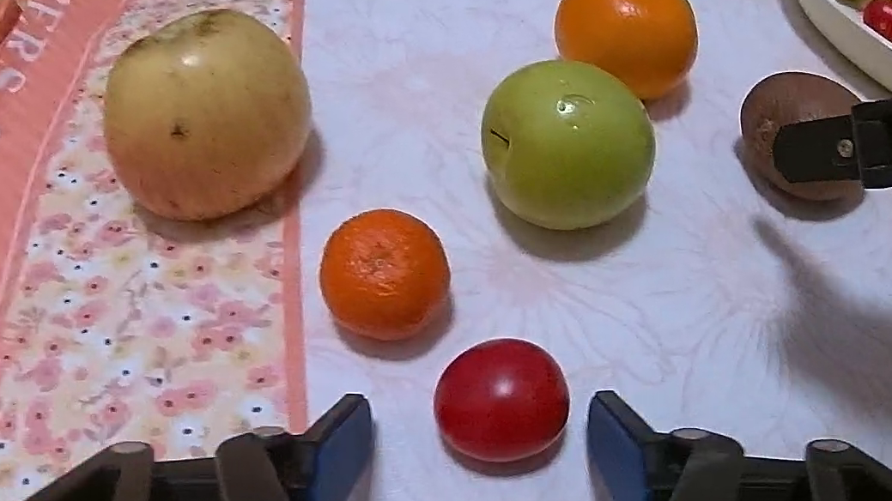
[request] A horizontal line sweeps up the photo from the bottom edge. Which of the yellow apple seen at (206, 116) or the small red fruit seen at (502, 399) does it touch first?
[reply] The small red fruit
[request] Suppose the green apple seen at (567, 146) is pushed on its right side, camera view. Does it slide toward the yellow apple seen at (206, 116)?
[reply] Yes
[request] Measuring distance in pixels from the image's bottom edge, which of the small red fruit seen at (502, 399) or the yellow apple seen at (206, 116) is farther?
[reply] The yellow apple
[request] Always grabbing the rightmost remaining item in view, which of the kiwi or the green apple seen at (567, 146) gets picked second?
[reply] The green apple
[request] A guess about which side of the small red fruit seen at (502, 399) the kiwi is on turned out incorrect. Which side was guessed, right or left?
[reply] Left
